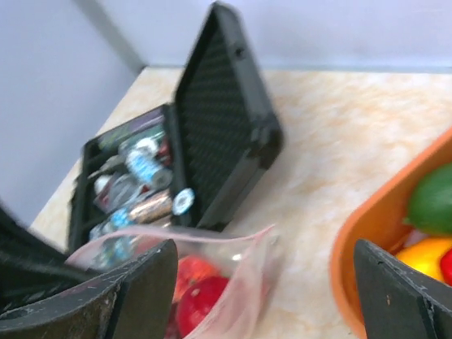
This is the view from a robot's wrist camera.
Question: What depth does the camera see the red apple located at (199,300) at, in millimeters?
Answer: 341 millimeters.

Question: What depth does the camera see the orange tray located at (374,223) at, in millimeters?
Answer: 331 millimeters.

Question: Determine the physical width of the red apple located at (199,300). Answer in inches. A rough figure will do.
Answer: 1 inch.

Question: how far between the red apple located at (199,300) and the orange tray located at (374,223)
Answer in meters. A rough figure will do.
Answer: 0.18 meters.

